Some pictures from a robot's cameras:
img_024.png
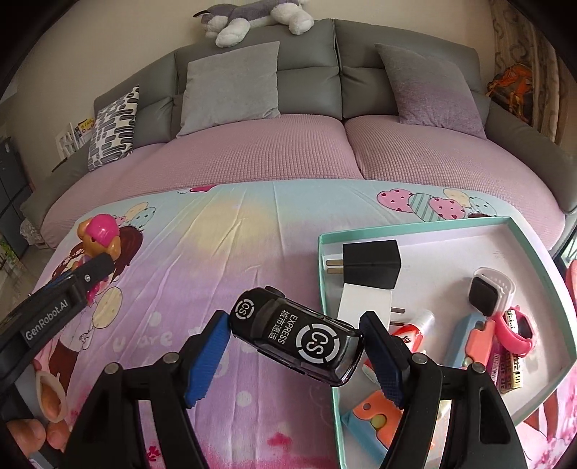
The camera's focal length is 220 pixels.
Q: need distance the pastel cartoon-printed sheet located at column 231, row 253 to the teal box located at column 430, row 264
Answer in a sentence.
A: The teal box located at column 430, row 264 lies at a distance from the pastel cartoon-printed sheet located at column 231, row 253 of about 0.225 m.
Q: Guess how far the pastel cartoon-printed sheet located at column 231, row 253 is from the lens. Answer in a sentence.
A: From the lens, the pastel cartoon-printed sheet located at column 231, row 253 is about 0.254 m away.
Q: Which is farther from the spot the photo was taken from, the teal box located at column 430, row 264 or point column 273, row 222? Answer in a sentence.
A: From the camera's viewpoint, the farther of the teal box located at column 430, row 264 and point column 273, row 222 is point column 273, row 222.
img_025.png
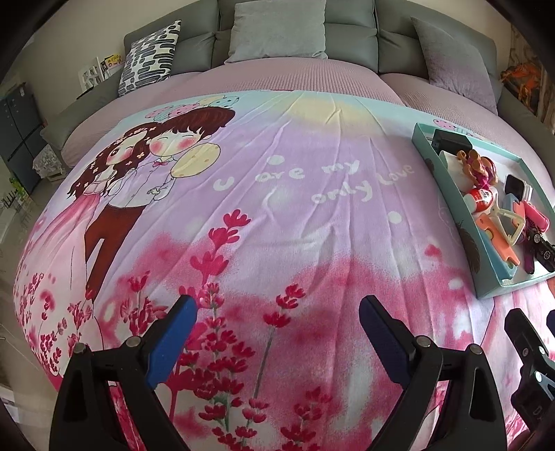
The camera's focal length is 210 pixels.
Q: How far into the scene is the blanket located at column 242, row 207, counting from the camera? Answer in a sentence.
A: The z-distance from the camera to the blanket located at column 242, row 207 is 0.179 m.
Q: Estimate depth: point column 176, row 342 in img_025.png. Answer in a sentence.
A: The distance from the camera to point column 176, row 342 in img_025.png is 0.083 m.
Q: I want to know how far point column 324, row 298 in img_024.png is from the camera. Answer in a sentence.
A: The depth of point column 324, row 298 in img_024.png is 0.180 m.
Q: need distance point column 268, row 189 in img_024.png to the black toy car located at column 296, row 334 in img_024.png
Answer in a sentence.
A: Going straight from point column 268, row 189 in img_024.png to the black toy car located at column 296, row 334 in img_024.png covers 0.282 m.
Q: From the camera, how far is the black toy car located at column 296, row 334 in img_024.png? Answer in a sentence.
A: Along the camera's viewing axis, the black toy car located at column 296, row 334 in img_024.png is 0.095 m out.
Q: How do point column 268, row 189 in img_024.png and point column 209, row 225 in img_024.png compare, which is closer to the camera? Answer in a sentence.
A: Comparing point column 268, row 189 in img_024.png and point column 209, row 225 in img_024.png, the smaller distance from the camera belongs to point column 209, row 225 in img_024.png.
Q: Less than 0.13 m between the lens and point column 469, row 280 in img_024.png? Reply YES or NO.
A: NO.
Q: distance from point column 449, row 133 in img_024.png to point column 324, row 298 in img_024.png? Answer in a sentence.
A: distance from point column 449, row 133 in img_024.png to point column 324, row 298 in img_024.png is roughly 0.726 m
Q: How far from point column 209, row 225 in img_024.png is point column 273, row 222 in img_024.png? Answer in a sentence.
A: In the real scene, point column 273, row 222 in img_024.png and point column 209, row 225 in img_024.png are separated by 0.090 m, point to point.
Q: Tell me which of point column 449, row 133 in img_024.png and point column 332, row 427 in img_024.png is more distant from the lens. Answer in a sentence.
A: Depth comparison of point column 449, row 133 in img_024.png and point column 332, row 427 in img_024.png: the farther is point column 449, row 133 in img_024.png.
